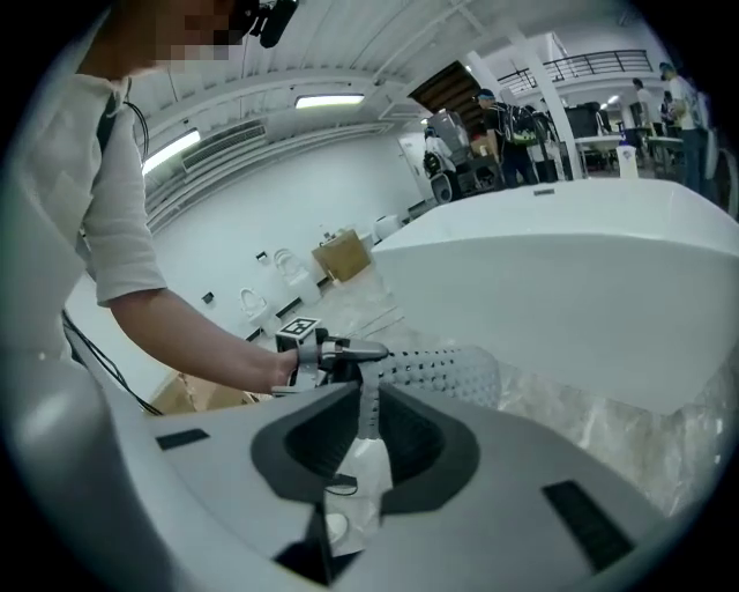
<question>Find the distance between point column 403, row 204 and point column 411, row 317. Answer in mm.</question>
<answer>4217 millimetres.</answer>
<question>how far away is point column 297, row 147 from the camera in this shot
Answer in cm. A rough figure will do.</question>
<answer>256 centimetres.</answer>
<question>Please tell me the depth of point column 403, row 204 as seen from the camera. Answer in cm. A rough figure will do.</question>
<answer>428 centimetres.</answer>
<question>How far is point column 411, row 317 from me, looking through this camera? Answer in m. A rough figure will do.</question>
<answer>1.01 metres.</answer>
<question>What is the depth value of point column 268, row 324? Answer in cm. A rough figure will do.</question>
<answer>236 centimetres.</answer>
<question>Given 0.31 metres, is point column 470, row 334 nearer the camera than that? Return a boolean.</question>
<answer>False</answer>
